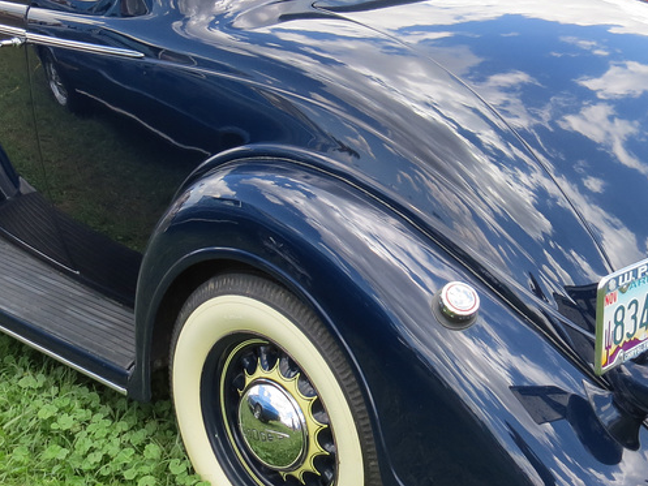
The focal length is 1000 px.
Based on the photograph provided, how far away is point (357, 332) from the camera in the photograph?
83.2 inches

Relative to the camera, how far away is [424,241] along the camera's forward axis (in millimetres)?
2197

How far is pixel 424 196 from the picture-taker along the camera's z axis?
224cm

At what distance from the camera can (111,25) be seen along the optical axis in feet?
9.47

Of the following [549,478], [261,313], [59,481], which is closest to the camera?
[549,478]

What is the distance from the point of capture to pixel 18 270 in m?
3.44

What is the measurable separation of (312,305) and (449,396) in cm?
37

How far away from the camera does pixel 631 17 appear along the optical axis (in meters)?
2.81

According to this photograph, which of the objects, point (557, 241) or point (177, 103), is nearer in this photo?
point (557, 241)

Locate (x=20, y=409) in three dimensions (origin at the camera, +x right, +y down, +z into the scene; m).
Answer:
(-0.96, 0.52, 3.22)

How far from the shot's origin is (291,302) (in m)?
2.28

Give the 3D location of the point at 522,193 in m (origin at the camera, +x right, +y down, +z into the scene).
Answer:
(0.45, -0.11, 2.23)

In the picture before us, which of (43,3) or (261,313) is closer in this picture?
(261,313)

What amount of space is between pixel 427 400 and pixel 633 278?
506 millimetres

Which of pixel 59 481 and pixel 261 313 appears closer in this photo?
pixel 261 313

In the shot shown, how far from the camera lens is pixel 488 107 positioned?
2360mm

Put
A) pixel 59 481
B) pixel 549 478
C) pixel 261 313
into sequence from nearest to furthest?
pixel 549 478 → pixel 261 313 → pixel 59 481

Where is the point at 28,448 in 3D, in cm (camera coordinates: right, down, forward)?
(-87, 61, 303)

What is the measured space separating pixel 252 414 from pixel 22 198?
1483 millimetres

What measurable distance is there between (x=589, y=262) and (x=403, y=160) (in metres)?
0.47

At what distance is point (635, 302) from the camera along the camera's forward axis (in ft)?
6.90

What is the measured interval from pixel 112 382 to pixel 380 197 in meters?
1.00

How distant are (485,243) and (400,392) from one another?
1.25 feet
